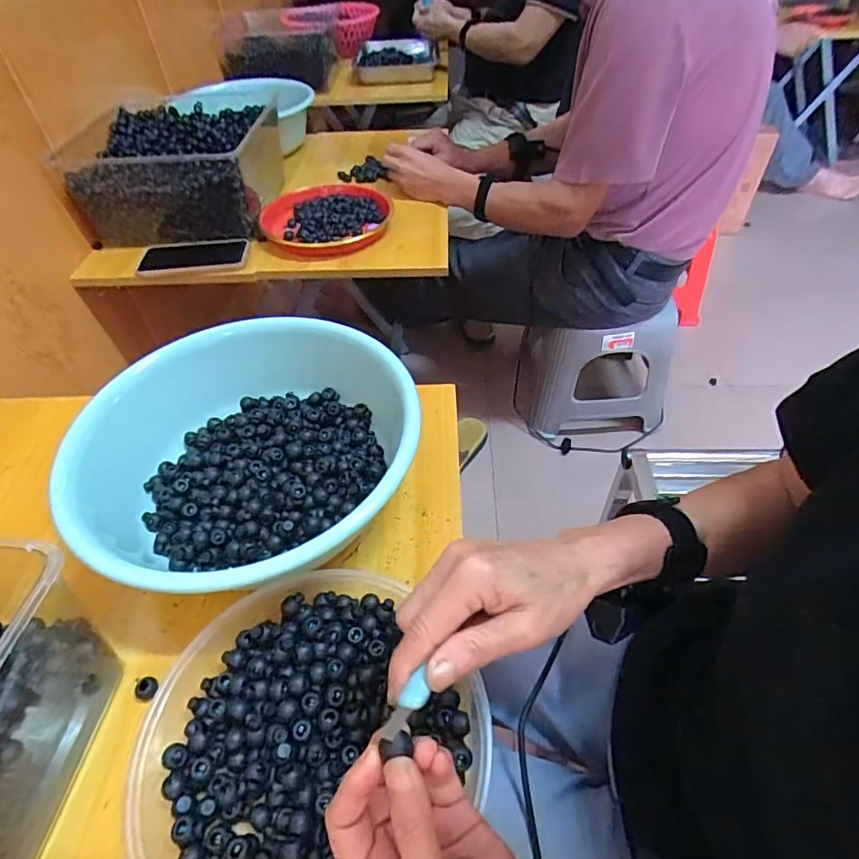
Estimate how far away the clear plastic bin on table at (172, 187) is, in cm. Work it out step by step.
Edge pixels: (50, 163), (281, 145)
Real size across the view ≈ 40.3 cm
Apparent size = √((281 − 50)² + (163 − 145)²) = 232 px
Focal length ≈ 520 px
Depth = focal length × real size ÷ apparent size = 520 × 40.3 ÷ 232 = 90.3 cm
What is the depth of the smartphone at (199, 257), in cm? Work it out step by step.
Edge pixels: (138, 263), (247, 255)
Real size across the view ≈ 17.3 cm
Apparent size = √((247 − 138)² + (263 − 255)²) = 109 px
Depth = focal length × real size ÷ apparent size = 520 × 17.3 ÷ 109 = 82.5 cm
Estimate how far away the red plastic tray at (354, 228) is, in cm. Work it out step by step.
Edge pixels: (259, 224), (391, 214)
Real size across the view ≈ 22.5 cm
Apparent size = √((391 − 259)² + (224 − 214)²) = 132 px
Depth = focal length × real size ÷ apparent size = 520 × 22.5 ÷ 132 = 88.6 cm
